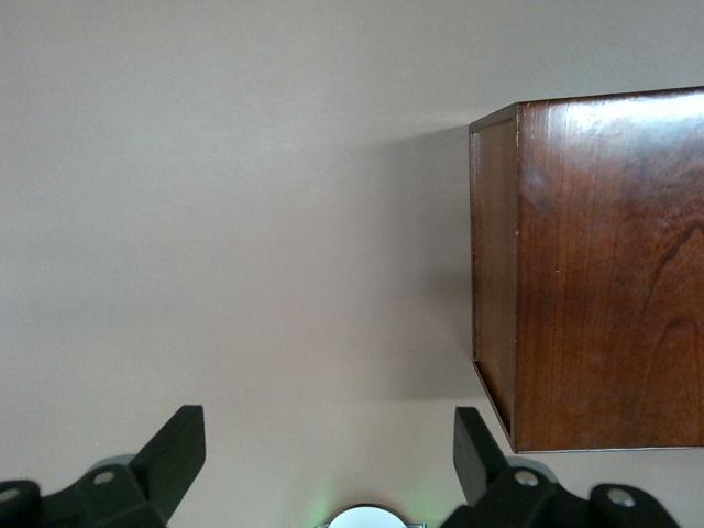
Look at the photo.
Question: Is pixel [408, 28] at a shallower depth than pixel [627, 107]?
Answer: no

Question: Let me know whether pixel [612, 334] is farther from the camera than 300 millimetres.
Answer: yes

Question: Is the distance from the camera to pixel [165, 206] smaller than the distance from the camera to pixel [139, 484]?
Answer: no

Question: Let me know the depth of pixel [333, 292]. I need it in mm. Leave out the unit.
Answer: 633

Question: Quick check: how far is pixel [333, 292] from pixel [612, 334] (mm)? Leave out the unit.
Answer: 361

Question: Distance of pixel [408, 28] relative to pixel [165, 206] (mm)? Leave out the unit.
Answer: 416

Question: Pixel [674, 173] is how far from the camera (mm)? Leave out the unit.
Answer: 366

